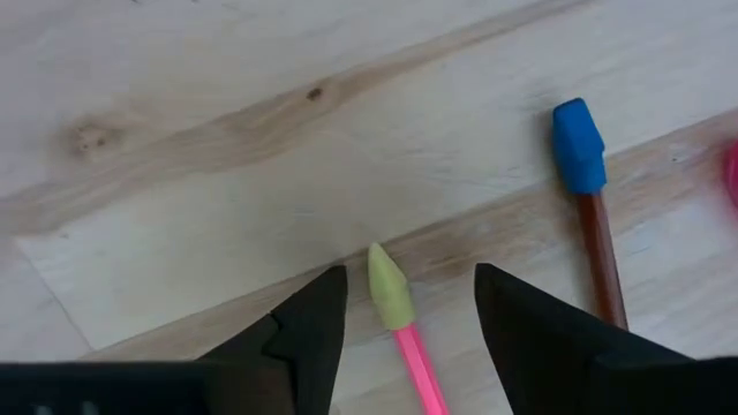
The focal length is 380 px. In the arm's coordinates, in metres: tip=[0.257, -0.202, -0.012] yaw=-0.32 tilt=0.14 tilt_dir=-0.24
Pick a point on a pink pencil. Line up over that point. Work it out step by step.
Pink pencil: at (401, 323)
Where the gripper would land: (406, 277)
Error right in the picture ≈ -0.002 m
Error up in the picture ≈ -0.012 m
Picture right, in the arm's axes = (cos(yaw), sin(yaw)) = (cos(-0.32), sin(-0.32)) = (0.949, -0.315)
Picture up, in the arm's axes = (-sin(yaw), cos(yaw)) = (0.315, 0.949)
Move = error right × picture right + error up × picture up = -0.002 × (0.949, -0.315) + (-0.012) × (0.315, 0.949) = (-0.006, -0.011) m
Goal = tip + move = (0.257, -0.202) + (-0.006, -0.011) = (0.251, -0.213) m
Distance to move = √((-0.006)² + (-0.011)²) = 0.013 m
Lined up before moving (within 0.02 m)? 0.013 < 0.02, so yes
